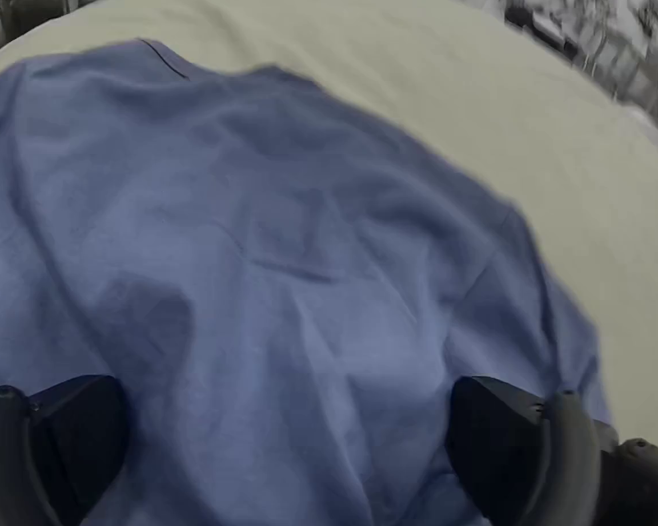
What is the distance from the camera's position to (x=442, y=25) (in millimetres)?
360

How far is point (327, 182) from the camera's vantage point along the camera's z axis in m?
0.17

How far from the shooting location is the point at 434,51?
0.938 ft

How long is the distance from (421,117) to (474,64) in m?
0.18

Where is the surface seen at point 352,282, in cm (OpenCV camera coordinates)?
(1.1, 0.9, 15.2)

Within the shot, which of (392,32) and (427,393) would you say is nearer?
(427,393)

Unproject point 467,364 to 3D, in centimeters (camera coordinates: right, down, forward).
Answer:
(6.7, 4.9, 14.4)

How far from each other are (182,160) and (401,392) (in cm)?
16.2

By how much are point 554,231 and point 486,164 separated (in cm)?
6.4

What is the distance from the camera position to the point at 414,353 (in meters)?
0.14

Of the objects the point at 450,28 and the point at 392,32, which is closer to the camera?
the point at 392,32

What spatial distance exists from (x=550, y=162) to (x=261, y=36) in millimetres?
264

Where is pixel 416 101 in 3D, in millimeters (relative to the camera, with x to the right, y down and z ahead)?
(66, -115, 213)

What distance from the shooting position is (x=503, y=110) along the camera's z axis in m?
0.25

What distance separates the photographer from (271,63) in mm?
197

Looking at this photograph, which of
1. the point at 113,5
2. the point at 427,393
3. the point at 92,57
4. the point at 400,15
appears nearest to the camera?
the point at 427,393

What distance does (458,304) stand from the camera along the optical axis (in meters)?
0.16

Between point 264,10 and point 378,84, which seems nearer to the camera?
point 378,84

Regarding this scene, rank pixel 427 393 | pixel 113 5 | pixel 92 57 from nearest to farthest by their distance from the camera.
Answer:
pixel 427 393, pixel 92 57, pixel 113 5

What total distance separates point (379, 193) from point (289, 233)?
0.178ft

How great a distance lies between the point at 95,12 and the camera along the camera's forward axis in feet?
0.68

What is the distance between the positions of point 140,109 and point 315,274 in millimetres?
155

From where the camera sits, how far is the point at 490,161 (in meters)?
0.20
